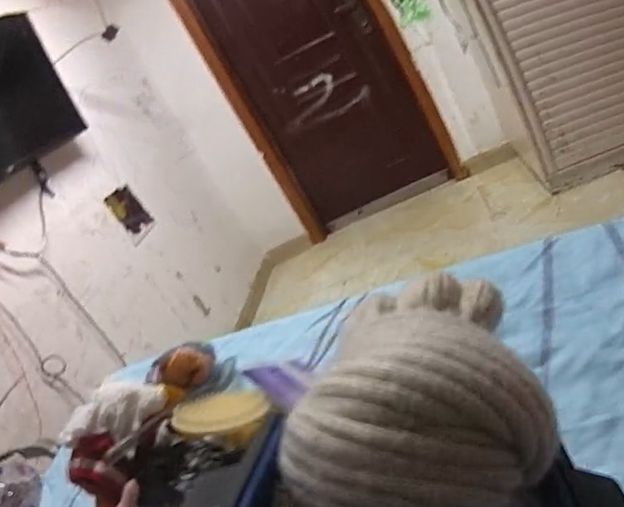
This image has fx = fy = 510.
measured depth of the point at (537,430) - 8.7 centimetres
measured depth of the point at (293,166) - 270.4 centimetres
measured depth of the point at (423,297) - 12.2 centimetres
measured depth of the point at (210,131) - 262.0 centimetres
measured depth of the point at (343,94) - 250.0 centimetres
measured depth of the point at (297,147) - 265.3 centimetres
